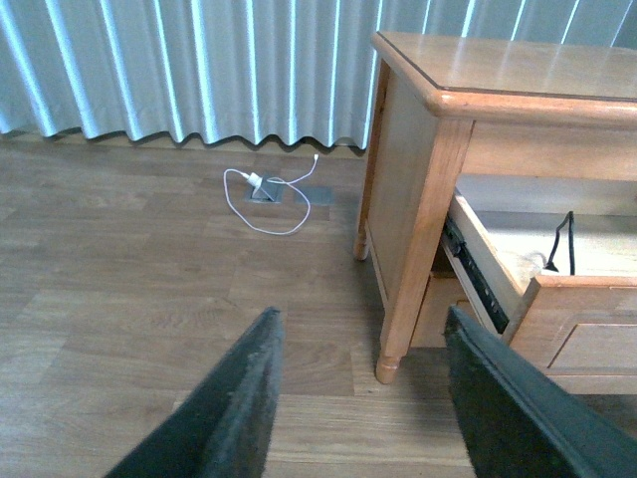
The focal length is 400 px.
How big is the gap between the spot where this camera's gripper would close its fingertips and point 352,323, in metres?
0.741

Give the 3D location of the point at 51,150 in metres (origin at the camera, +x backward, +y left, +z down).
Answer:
(-1.418, 0.961, -0.338)

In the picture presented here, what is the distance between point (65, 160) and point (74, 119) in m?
0.192

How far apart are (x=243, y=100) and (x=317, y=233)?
647 millimetres

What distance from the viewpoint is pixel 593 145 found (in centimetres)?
43.0

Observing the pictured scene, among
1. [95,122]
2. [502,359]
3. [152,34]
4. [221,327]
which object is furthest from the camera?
[95,122]

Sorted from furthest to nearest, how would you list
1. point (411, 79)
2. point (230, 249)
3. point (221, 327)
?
point (230, 249) > point (221, 327) > point (411, 79)

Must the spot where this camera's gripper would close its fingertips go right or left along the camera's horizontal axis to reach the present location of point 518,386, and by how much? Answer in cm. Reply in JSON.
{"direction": "right", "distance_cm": 2.7}

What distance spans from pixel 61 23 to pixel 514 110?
1.425 meters

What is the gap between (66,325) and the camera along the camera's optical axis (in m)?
0.777

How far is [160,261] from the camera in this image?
3.130ft

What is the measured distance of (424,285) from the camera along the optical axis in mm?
546

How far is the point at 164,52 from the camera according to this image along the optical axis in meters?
1.286

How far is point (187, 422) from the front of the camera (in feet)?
0.217

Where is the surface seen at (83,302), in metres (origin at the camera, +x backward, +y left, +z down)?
(-0.829, 0.494, 0.121)

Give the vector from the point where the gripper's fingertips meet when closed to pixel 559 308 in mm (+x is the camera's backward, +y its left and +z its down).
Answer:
(-208, -181, 29)

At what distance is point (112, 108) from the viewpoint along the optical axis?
4.663ft

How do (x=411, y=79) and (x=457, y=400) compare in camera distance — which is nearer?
(x=457, y=400)

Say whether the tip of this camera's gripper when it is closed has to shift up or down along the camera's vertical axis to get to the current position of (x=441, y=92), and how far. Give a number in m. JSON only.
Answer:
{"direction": "up", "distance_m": 0.170}

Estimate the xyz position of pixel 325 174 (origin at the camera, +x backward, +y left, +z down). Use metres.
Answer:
(-1.400, -0.028, -0.246)

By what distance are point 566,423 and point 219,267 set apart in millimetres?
930

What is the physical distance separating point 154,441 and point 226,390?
1.4 cm

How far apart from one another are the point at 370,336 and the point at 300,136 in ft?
3.168

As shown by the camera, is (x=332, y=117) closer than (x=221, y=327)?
No

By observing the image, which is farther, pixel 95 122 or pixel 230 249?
pixel 95 122

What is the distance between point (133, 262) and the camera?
94.4cm

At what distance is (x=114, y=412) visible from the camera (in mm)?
634
